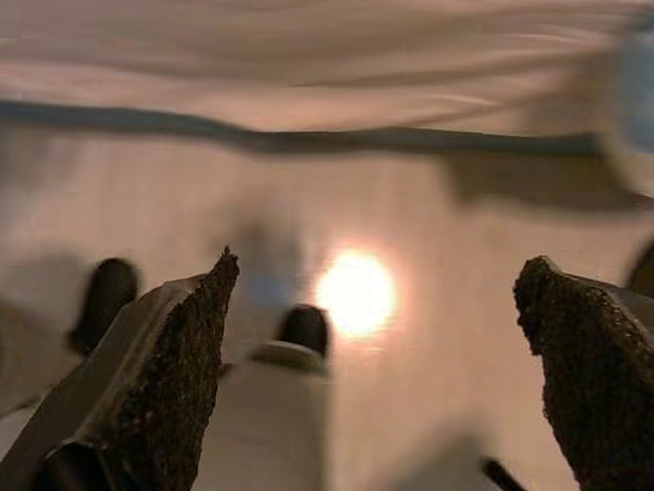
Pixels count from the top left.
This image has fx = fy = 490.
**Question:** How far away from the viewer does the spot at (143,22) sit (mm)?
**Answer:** Around 363 mm

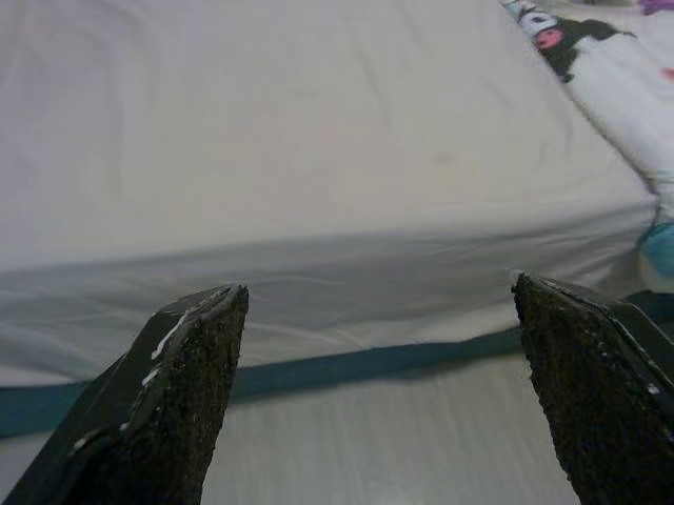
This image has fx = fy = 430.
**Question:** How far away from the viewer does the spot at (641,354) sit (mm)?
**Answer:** Around 64 mm

